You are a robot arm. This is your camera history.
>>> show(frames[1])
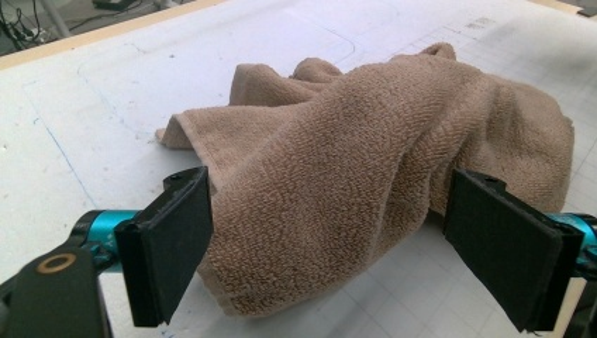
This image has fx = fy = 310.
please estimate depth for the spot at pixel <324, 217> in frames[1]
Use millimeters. Estimated at 147 mm.
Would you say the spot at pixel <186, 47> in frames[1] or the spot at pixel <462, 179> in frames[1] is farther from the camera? The spot at pixel <186, 47> in frames[1] is more distant.
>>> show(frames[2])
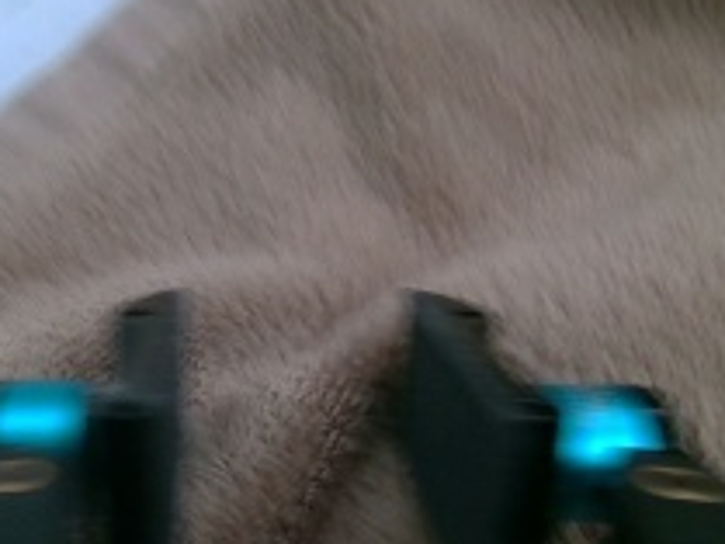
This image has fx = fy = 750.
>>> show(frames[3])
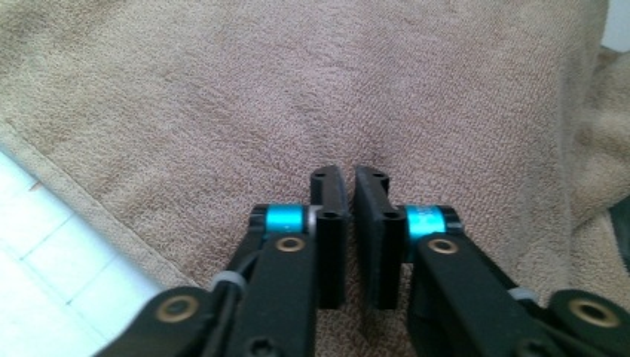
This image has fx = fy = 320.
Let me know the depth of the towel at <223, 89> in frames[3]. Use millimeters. 133 mm or so.
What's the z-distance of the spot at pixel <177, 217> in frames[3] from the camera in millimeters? I'd say 95 mm.
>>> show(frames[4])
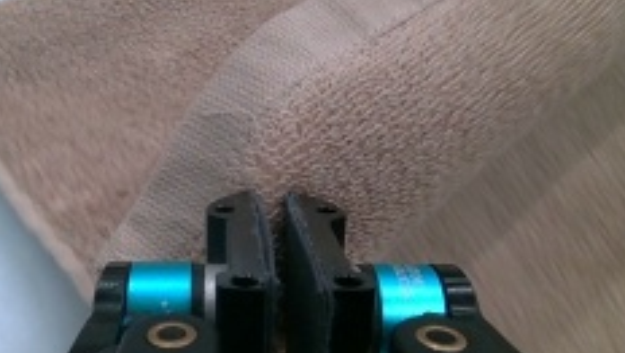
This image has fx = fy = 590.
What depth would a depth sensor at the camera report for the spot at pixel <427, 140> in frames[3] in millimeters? 123 mm or so.
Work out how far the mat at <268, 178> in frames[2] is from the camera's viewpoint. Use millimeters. It's 138 mm away.
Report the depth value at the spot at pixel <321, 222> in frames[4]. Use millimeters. Approximately 100 mm.
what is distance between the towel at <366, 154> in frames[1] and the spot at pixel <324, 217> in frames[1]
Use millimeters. The distance is about 36 mm.
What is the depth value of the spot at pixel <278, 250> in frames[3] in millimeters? Maybe 68 mm.
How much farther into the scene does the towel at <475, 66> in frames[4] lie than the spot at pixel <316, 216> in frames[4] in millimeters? 58 mm.
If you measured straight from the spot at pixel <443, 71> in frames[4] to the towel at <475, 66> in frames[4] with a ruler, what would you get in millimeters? About 13 mm, straight-line.
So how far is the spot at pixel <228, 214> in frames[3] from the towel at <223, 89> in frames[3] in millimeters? Roughly 60 mm in a straight line.
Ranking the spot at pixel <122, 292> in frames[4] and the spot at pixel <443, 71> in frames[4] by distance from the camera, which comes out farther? The spot at pixel <443, 71> in frames[4] sits farther back.
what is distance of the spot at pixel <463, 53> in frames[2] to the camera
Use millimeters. The spot at pixel <463, 53> in frames[2] sits about 170 mm away.
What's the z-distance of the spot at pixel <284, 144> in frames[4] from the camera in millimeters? The spot at pixel <284, 144> in frames[4] sits about 121 mm away.
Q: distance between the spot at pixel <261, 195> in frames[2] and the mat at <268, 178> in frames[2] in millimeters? Best guess: 5 mm.
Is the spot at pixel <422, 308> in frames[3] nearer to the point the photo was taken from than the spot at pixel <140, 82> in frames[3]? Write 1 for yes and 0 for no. 1
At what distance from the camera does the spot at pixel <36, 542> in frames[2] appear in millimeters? The depth is 56 mm.
